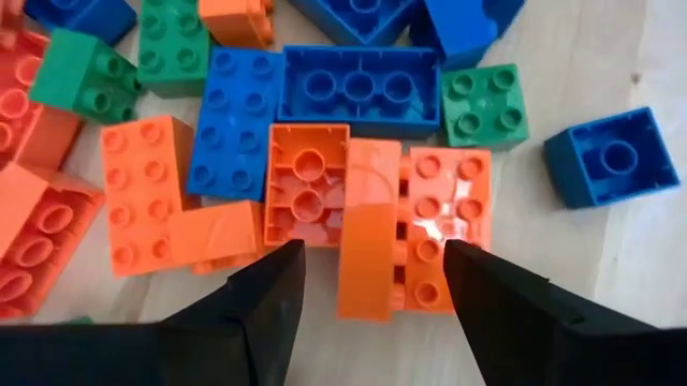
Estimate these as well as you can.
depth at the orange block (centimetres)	12.0
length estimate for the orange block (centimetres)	6.3
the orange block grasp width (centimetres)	1.9
